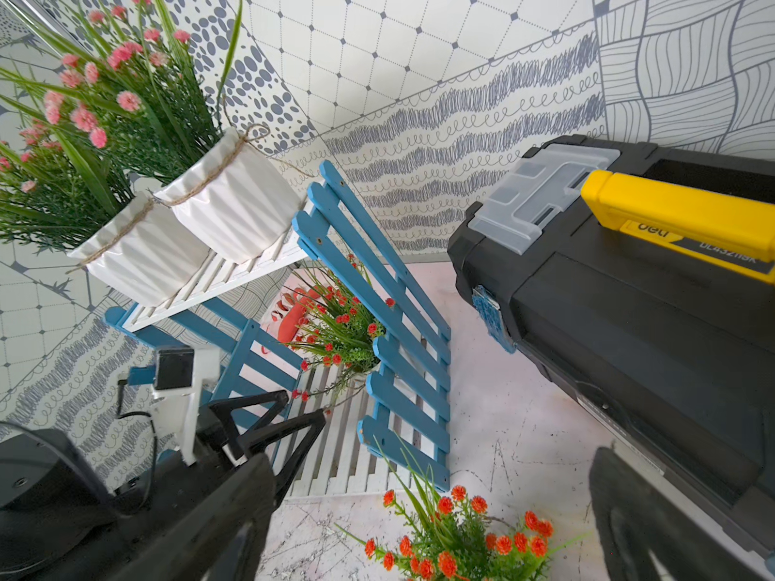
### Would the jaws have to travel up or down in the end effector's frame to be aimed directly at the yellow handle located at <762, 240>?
up

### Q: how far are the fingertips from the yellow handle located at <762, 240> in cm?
18.1

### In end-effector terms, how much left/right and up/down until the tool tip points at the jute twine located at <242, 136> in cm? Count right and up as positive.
-16.3, 6.9

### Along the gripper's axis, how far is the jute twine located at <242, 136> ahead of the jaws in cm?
24.2

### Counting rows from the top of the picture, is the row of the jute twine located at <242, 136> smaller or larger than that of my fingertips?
smaller

